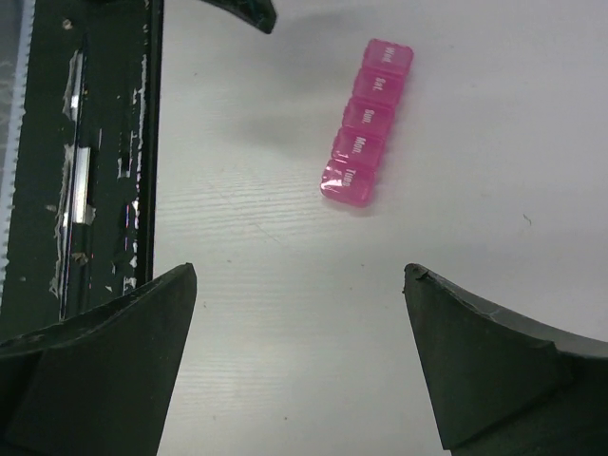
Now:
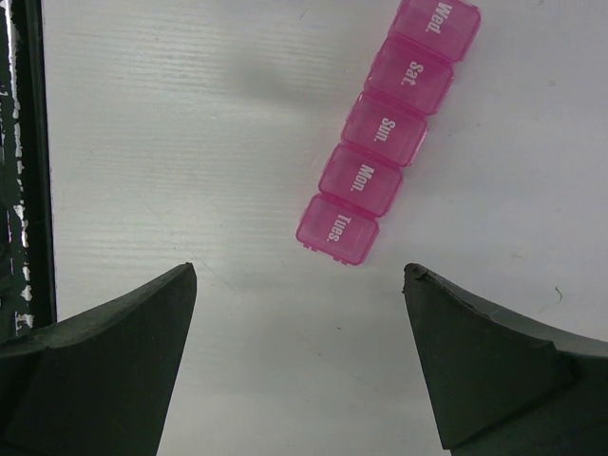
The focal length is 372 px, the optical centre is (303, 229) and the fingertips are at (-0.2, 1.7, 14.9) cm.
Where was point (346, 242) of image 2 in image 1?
[354, 187]
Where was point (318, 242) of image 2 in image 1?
[336, 189]
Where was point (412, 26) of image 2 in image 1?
[373, 61]
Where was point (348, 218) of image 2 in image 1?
[353, 171]
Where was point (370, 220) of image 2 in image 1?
[368, 171]
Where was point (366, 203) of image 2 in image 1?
[364, 161]
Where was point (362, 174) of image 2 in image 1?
[358, 142]
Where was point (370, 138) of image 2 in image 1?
[359, 122]
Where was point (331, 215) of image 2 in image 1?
[342, 170]
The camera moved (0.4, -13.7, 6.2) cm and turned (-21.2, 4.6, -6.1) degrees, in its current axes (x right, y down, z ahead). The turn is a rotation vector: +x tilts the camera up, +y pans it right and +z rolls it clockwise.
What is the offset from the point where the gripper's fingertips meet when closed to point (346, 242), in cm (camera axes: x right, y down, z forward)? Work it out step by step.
Same point in image 1: (354, 187)
Lens distortion: small
Without the rotation = (354, 187) rotated by (21.2, -4.6, 6.1) degrees = (340, 41)
Parallax in y = 41 − 242 = -201 px
Pixels from centre = 41 − 229 = -188 px
Depth = (focal length × move down − pixels from centre × move ahead) ÷ parallax = (372 × (-13.7) − (-188) × 6.2) ÷ (-201) = (-5096.4 − (-1165.6)) ÷ (-201) = -3930.8 ÷ (-201) = 19.6 cm
Right of the camera = (x − centre x) × depth ÷ focal length = (346 − 303) × 19.6 ÷ 372 = 2.3 cm
Down from the camera = (y − centre y) × depth ÷ focal length = (242 − 229) × 19.6 ÷ 372 = 0.7 cm
Offset = (right, down, depth) − fingertips = (2.3, 0.7, 19.6) − (-0.2, 1.7, 14.9) = (2.5, -1.0, 4.7) cm
Between the fingers? no
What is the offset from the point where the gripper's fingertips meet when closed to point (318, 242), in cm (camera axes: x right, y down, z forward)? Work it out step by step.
Same point in image 1: (336, 189)
Lens distortion: small
Without the rotation = (336, 189) rotated by (21.2, -4.6, 6.1) degrees = (320, 40)
Parallax in y = 40 − 242 = -202 px
Pixels from centre = 40 − 229 = -189 px
Depth = (focal length × move down − pixels from centre × move ahead) ÷ parallax = (372 × (-13.7) − (-189) × 6.2) ÷ (-202) = (-5096.4 − (-1171.8)) ÷ (-202) = -3924.6 ÷ (-202) = 19.4 cm
Right of the camera = (x − centre x) × depth ÷ focal length = (318 − 303) × 19.4 ÷ 372 = 0.8 cm
Down from the camera = (y − centre y) × depth ÷ focal length = (242 − 229) × 19.4 ÷ 372 = 0.7 cm
Offset = (right, down, depth) − fingertips = (0.8, 0.7, 19.4) − (-0.2, 1.7, 14.9) = (1.0, -1.0, 4.5) cm
Between the fingers? no
